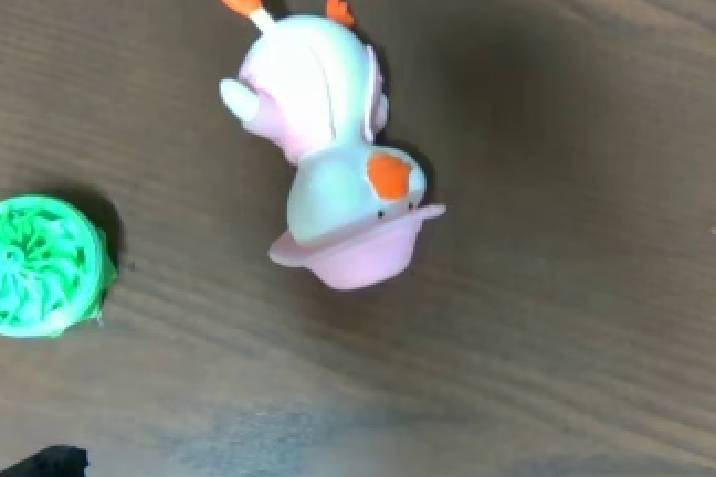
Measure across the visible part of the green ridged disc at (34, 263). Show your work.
True span ≈ 5.3 cm
Opposite edges: (34, 193), (34, 336)
Span in pixels = 336 - 193 = 143 px
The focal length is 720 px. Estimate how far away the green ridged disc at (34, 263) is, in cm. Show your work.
Distance from the camera = focal length * true span / span in pixels = 720 * 5.3 / 143 = 26.7 cm
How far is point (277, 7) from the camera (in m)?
0.315
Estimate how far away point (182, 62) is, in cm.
30.6
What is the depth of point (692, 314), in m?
0.304
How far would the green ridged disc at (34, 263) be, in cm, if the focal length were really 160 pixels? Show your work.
Distance from the camera = focal length * true span / span in pixels = 160 * 5.3 / 143 = 5.9 cm
